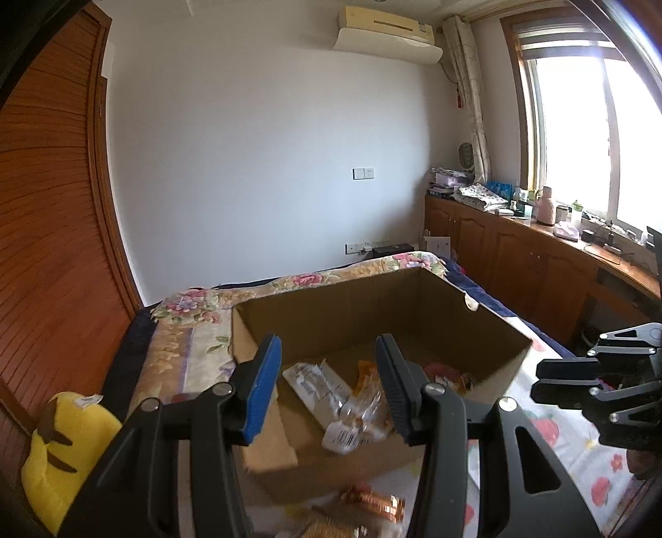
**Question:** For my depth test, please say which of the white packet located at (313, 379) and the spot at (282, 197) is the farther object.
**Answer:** The spot at (282, 197), I'd say.

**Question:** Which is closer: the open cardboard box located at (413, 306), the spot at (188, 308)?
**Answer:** The open cardboard box located at (413, 306) is closest.

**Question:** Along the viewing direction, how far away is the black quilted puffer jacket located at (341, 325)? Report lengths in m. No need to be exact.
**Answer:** I'd need a view that shows the black quilted puffer jacket, and this one doesn't.

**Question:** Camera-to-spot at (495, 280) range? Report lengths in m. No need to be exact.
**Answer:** The depth is 1.5 metres.

